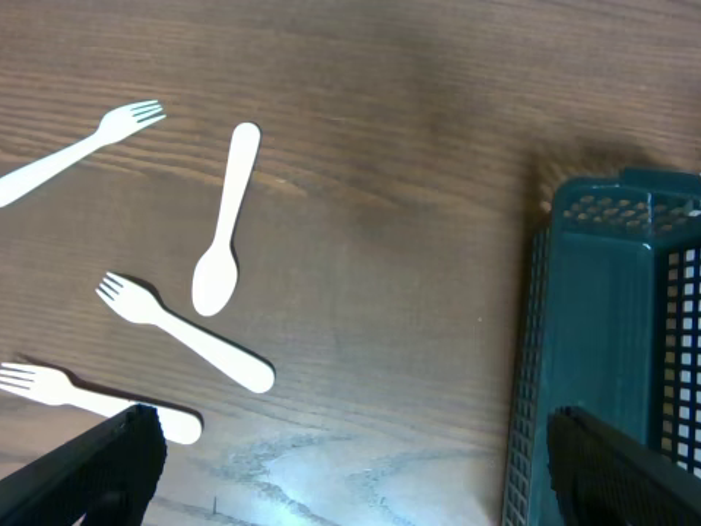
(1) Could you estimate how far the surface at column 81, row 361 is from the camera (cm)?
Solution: 37.0cm.
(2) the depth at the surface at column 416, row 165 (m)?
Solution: 0.393m.
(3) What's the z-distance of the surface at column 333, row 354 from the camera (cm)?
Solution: 37.0cm.
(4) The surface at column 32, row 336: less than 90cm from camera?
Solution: Yes.
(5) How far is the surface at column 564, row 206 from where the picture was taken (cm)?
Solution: 30.6cm.
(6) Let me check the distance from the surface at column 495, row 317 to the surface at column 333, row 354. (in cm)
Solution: 13.1cm.
